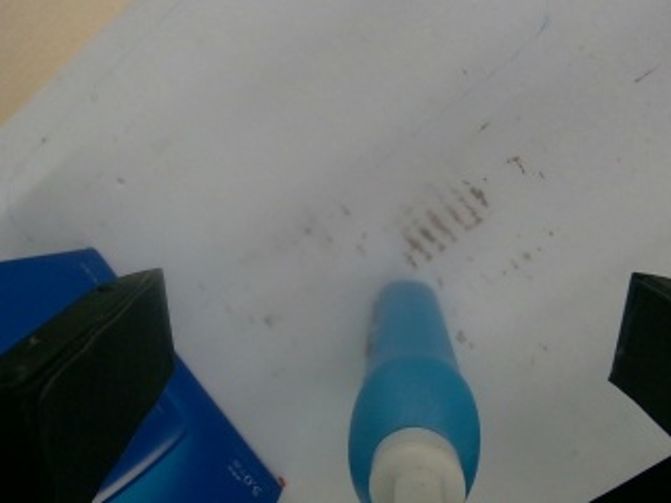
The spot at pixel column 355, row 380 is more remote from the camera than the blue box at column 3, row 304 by 9.3 cm.
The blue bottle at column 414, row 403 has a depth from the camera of 17.2 cm.
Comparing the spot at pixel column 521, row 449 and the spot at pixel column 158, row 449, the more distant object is the spot at pixel column 521, row 449.
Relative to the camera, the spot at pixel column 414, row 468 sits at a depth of 14.8 cm.
